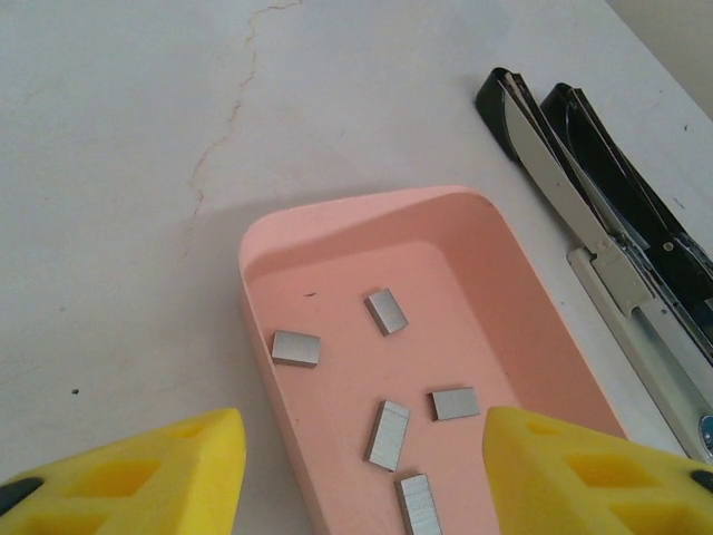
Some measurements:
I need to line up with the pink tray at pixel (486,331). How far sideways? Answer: About 6.5 centimetres right, I think.
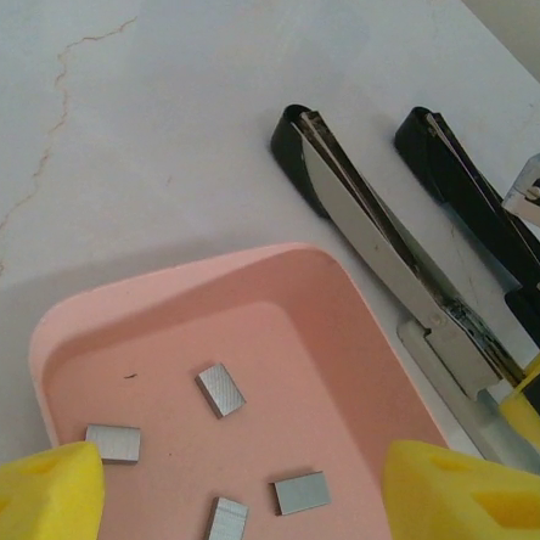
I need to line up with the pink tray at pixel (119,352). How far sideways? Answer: About 4.9 centimetres left, I think.
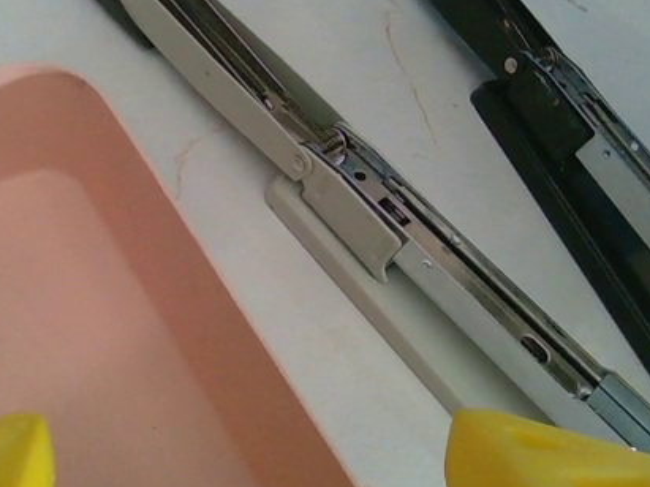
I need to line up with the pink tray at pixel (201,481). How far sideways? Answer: About 1.2 centimetres left, I think.
